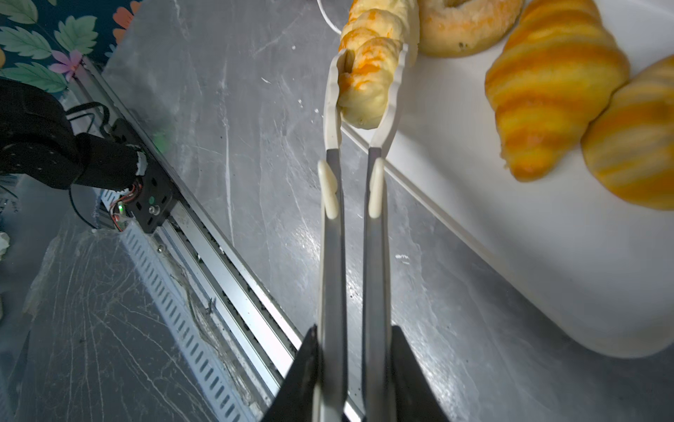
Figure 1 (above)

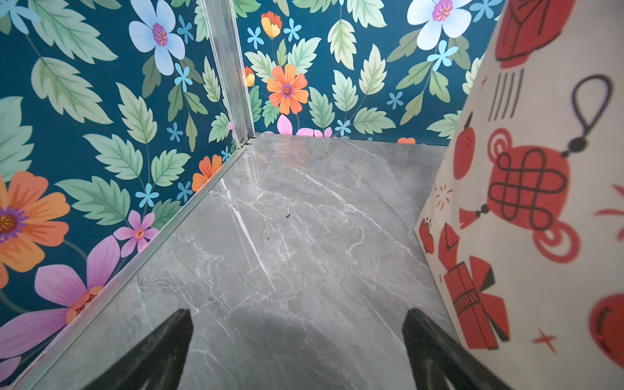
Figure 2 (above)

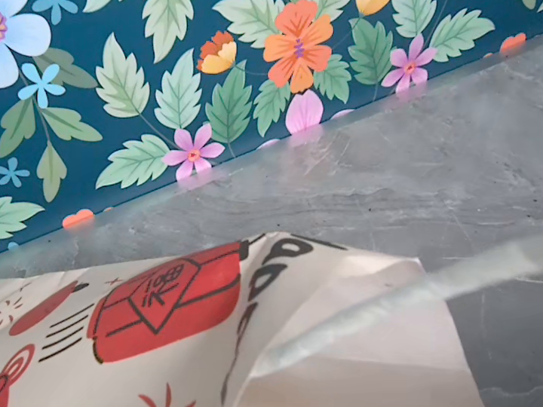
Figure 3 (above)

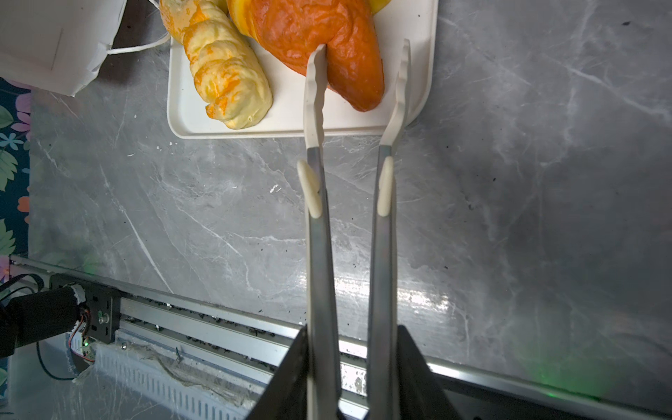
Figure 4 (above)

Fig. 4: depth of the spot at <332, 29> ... 16 centimeters
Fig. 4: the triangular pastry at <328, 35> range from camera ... 16 centimeters
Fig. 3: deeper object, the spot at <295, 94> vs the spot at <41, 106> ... the spot at <295, 94>
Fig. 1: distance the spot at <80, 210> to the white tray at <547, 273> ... 64 centimeters
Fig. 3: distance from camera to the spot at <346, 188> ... 46 centimeters
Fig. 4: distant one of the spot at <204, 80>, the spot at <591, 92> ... the spot at <204, 80>
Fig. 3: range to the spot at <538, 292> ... 37 centimeters
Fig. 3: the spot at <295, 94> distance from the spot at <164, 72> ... 14 centimeters
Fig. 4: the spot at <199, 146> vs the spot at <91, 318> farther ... the spot at <91, 318>
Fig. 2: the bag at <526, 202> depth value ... 10 centimeters
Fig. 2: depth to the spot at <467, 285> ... 15 centimeters
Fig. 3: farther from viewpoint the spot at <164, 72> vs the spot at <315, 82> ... the spot at <315, 82>
